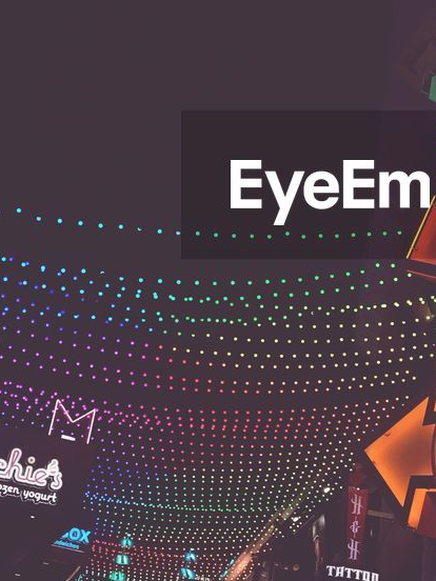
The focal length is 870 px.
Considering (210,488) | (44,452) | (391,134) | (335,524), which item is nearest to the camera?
(391,134)

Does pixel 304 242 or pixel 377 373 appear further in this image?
pixel 304 242

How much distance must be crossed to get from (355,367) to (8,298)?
5857 millimetres

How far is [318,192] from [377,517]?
14.1 m

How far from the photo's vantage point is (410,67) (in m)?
9.70

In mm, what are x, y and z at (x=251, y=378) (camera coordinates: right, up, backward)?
(722, -1777, -18201)

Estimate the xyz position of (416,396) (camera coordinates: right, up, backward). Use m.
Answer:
(2.00, -1.06, -8.68)

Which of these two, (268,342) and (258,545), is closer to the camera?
(268,342)

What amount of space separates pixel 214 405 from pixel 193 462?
11.5ft

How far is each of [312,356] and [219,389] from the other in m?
4.20

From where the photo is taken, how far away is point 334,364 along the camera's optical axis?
47.7 ft

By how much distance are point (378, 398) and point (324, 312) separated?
2.88 meters

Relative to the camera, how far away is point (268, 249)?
1725cm

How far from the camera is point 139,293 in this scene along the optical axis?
14304mm

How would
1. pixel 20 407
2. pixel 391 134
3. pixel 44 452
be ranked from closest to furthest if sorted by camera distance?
pixel 391 134 < pixel 44 452 < pixel 20 407

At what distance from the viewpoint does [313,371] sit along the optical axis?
601 inches

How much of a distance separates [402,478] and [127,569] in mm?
36416

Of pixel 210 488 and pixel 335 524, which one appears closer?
pixel 210 488

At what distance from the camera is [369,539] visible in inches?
1080

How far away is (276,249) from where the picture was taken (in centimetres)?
1731

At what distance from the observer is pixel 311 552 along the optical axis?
38.1 m

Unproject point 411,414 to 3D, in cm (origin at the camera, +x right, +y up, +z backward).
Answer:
(189, -120, -847)

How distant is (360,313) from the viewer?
45.5 ft
